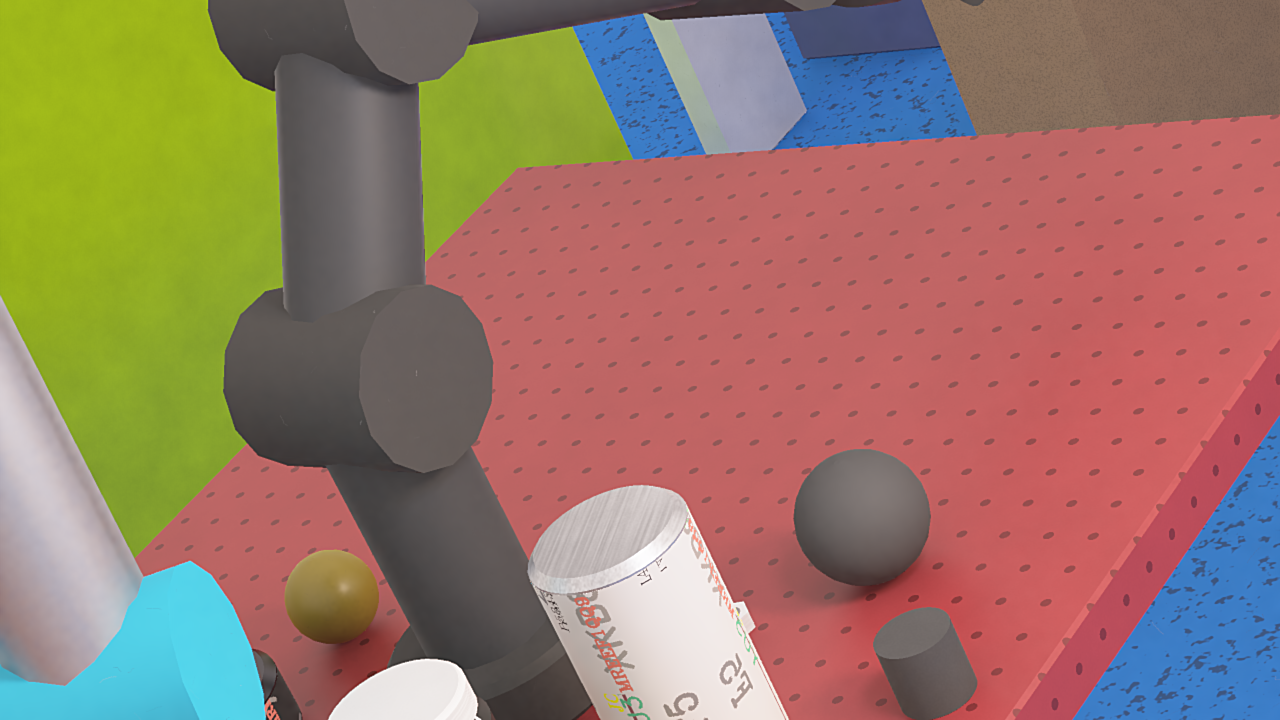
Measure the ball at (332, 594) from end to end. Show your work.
True size ≈ 4.2 cm
Opposite edges: (332, 550), (332, 643)
Size in the image = 643 - 550 = 93 px
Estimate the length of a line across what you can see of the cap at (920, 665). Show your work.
True size ≈ 3.1 cm
Opposite edges: (888, 680), (962, 647)
Size in the image = √((962 - 888)² + (680 - 647)²) = 81 px
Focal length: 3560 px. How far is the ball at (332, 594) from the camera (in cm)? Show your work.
Depth = focal length × true size / size in the image = 3560 × 4.2 / 93 = 160.8 cm
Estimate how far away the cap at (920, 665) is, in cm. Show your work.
Depth = focal length × true size / size in the image = 3560 × 3.1 / 81 = 136.2 cm
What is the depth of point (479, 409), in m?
1.45
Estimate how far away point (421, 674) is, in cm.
135.5
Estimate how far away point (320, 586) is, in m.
1.60
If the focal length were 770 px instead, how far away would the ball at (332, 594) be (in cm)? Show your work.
Depth = focal length × true size / size in the image = 770 × 4.2 / 93 = 34.8 cm
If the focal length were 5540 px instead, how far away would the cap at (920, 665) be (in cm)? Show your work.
Depth = focal length × true size / size in the image = 5540 × 3.1 / 81 = 212.0 cm
